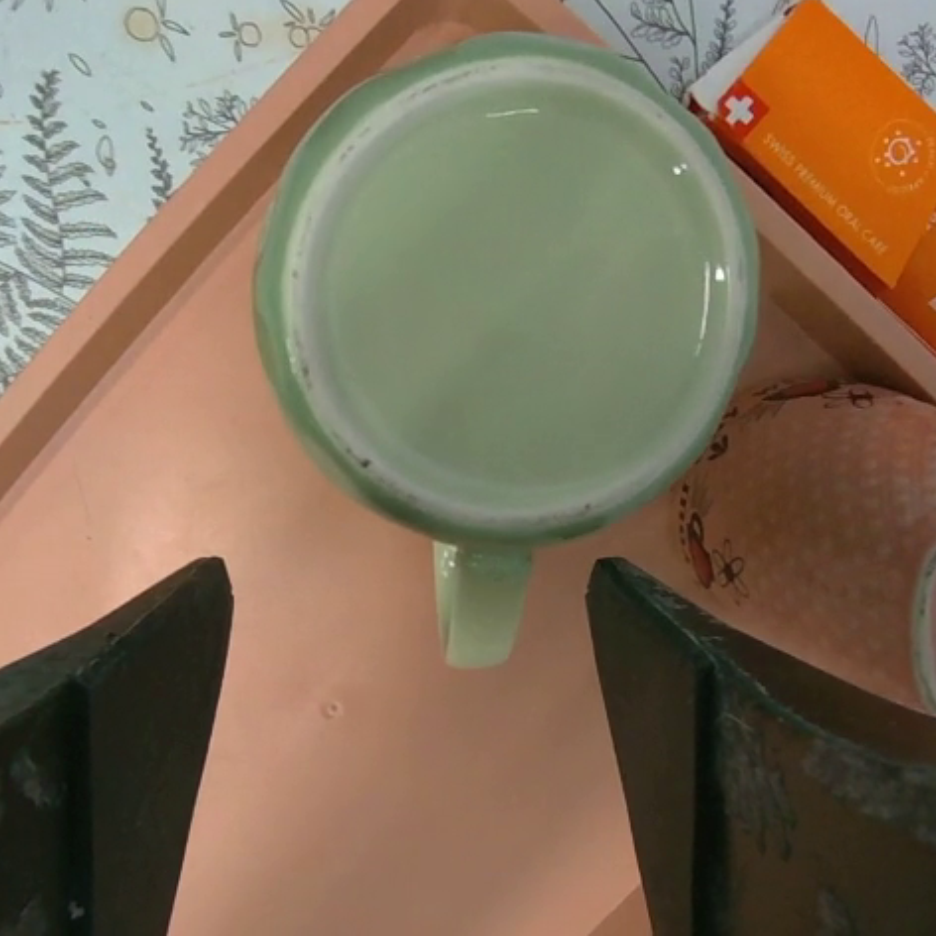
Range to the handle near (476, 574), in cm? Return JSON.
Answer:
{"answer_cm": 15.7}
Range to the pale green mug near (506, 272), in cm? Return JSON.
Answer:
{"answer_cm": 13.0}
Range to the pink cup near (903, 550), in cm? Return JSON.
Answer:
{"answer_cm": 14.7}
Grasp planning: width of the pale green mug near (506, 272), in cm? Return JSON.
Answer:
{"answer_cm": 7.8}
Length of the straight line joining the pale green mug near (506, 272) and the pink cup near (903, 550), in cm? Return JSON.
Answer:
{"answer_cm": 8.5}
